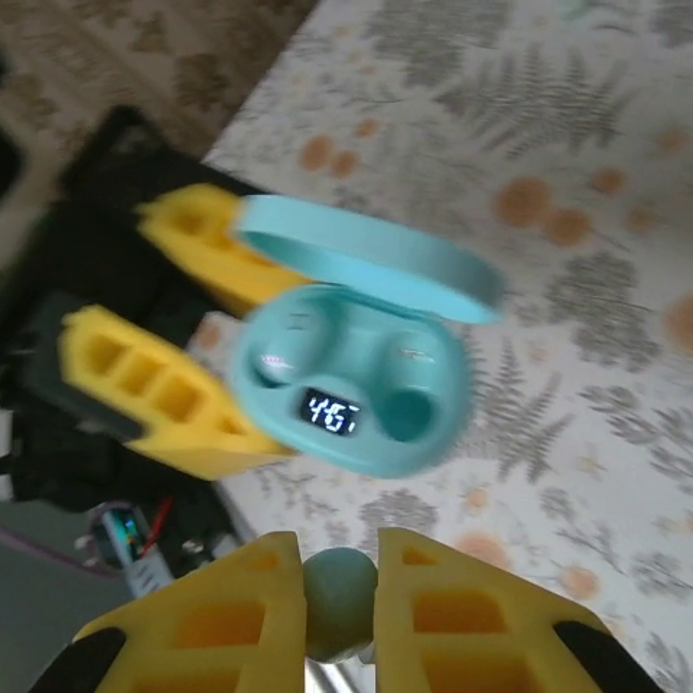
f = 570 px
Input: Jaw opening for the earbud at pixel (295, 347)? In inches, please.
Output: 0.5 in
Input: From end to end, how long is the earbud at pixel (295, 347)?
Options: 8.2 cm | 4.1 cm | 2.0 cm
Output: 2.0 cm
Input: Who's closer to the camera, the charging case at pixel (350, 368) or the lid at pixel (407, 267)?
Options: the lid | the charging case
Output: the lid
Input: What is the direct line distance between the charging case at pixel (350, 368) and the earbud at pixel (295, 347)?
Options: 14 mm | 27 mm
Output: 14 mm
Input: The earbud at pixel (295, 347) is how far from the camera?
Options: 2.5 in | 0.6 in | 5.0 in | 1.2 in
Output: 5.0 in
